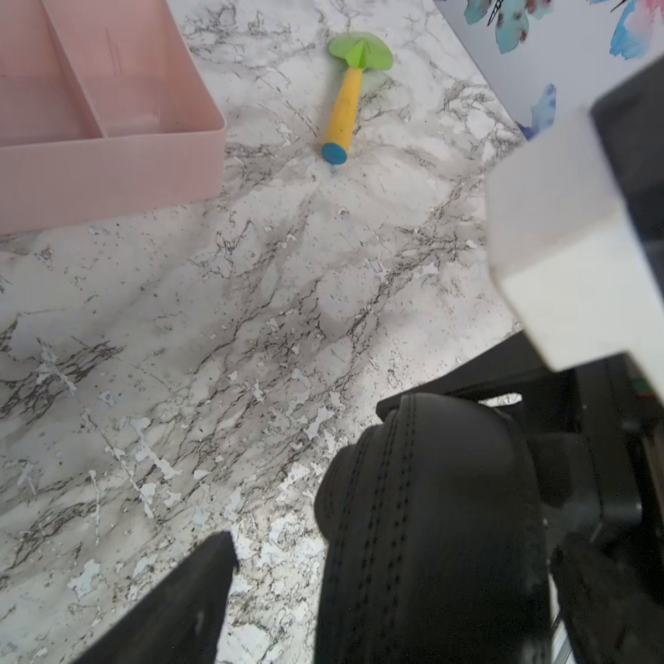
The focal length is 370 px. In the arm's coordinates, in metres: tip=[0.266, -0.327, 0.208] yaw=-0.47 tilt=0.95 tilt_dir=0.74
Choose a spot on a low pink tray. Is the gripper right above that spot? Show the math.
Low pink tray: at (35, 114)
Going straight down, the gripper lands at: (388, 549)
Gap right in the image ≈ -0.192 m
Gap up in the image ≈ 0.251 m
Image right, in the arm's axes = (cos(yaw), sin(yaw)) = (cos(-0.47), sin(-0.47)) = (0.892, -0.453)
Image up, in the arm's axes = (-sin(yaw), cos(yaw)) = (0.453, 0.892)
Move = gap right × image right + gap up × image up = -0.192 × (0.892, -0.453) + 0.251 × (0.453, 0.892) = (-0.058, 0.311) m
Target = tip + move = (0.266, -0.327) + (-0.058, 0.311) = (0.208, -0.016) m
Distance to move = √((-0.058)² + 0.311²) = 0.316 m
Lined up (within 0.02 m)? 0.316 ≥ 0.02, so no
